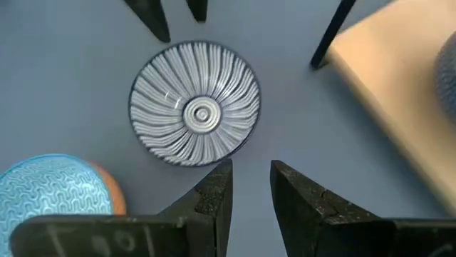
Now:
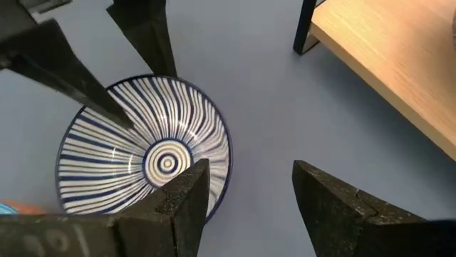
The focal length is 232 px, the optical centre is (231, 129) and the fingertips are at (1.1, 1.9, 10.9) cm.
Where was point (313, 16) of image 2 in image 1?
[332, 44]
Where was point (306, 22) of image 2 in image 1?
[326, 45]
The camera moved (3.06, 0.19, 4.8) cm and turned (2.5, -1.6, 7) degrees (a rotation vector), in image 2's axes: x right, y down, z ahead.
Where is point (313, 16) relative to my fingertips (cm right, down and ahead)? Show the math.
Match in image 1: (332, 44)
Lens distortion: small
With the camera's turn undone = (332, 44) rotated by (-2.5, 1.6, -7) degrees = (328, 42)
Disparity in y = 42 - 16 = 26 px
Pixels from centre = 42 - 129 = -87 px
Depth = (focal length × move down - pixels from centre × move ahead) / disparity = (232 × 0.19 - (-87) × 4.8) / 26 = (44.08 - (-417.6)) / 26 = 461.68 / 26 = 17.8 cm
Right of the camera = (x - centre x) × depth / focal length = (313 - 231) × 17.8 / 232 = 6.3 cm
Down from the camera = (y - centre y) × depth / focal length = (16 - 129) × 17.8 / 232 = -8.7 cm
Offset = (right, down, depth) - fingertips = (6.3, -8.7, 17.8) - (1.1, 1.9, 10.9) = (5.2, -10.6, 6.9) cm
Between the fingers? no
